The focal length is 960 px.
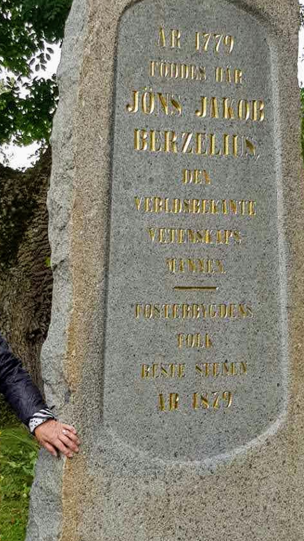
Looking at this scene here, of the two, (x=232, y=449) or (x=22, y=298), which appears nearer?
(x=232, y=449)

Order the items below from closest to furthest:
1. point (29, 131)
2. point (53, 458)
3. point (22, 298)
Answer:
point (53, 458)
point (22, 298)
point (29, 131)

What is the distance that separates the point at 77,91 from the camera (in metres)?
3.88

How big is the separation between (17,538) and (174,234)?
9.43 ft

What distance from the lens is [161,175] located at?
407 cm

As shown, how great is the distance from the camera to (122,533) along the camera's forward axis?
12.9 ft

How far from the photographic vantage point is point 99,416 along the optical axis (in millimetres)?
3920

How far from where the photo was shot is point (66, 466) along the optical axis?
3.81 meters

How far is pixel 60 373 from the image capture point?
12.6 feet

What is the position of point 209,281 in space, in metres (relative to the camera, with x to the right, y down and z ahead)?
(0.25, 0.05, 4.19)

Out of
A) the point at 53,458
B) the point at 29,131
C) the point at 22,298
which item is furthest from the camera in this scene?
the point at 29,131

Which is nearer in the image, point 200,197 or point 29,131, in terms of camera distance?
point 200,197

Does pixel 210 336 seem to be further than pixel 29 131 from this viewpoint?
No

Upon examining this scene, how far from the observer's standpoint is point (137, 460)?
397 cm

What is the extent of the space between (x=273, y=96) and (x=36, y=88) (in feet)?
18.0

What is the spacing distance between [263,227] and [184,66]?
787 mm

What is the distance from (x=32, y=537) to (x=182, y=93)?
197cm

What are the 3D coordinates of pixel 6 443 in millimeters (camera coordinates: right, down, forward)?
(-1217, 1452, 8021)

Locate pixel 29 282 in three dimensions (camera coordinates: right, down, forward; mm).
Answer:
(-1026, 104, 8093)

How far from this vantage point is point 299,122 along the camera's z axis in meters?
4.49

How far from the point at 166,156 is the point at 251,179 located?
1.46ft

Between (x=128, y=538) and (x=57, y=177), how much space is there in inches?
59.7

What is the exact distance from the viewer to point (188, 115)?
4.16 metres
